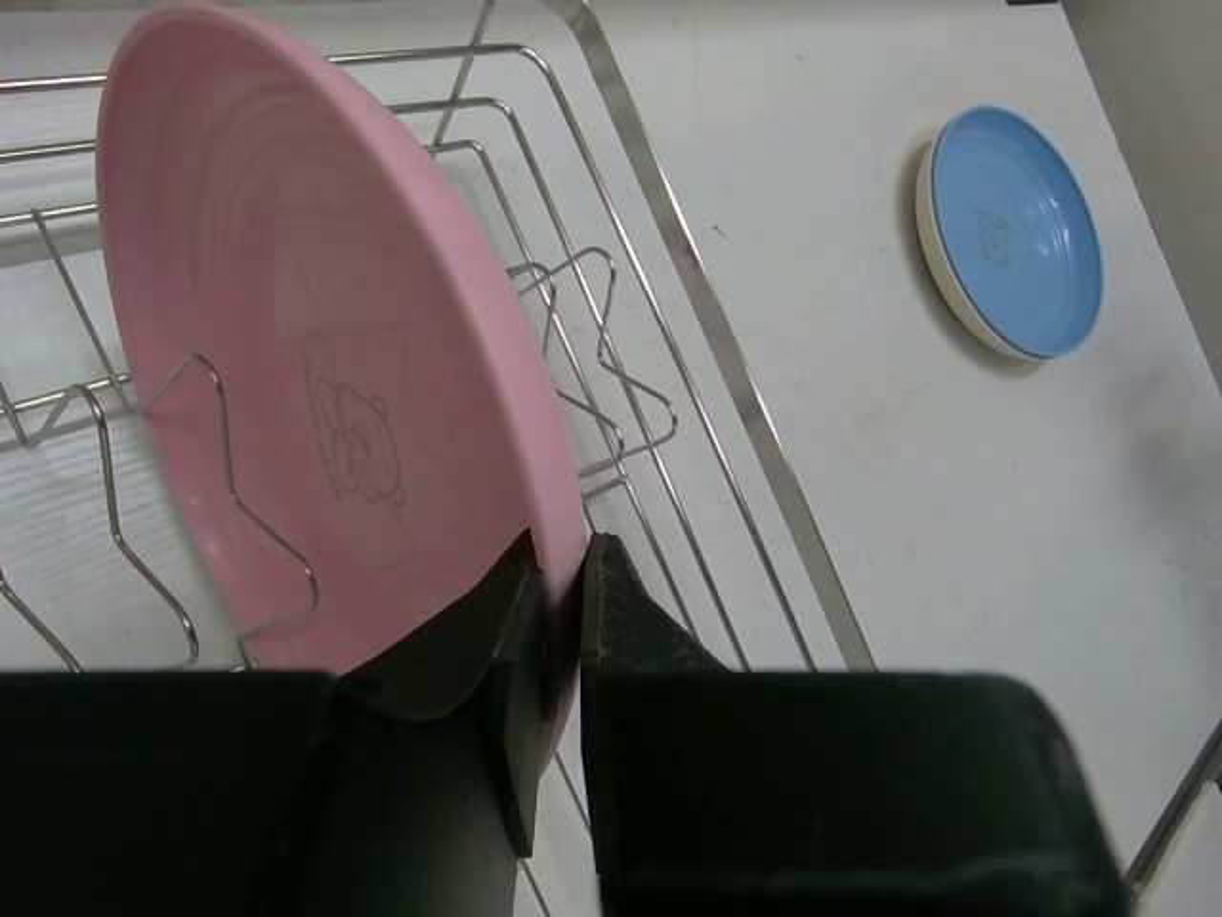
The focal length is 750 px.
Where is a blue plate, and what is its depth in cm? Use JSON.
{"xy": [1016, 228], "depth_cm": 60.7}
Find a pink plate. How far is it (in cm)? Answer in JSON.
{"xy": [291, 243], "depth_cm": 17.3}
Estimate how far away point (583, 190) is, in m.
0.403
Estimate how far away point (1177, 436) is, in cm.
70.5
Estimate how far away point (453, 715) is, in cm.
6.0
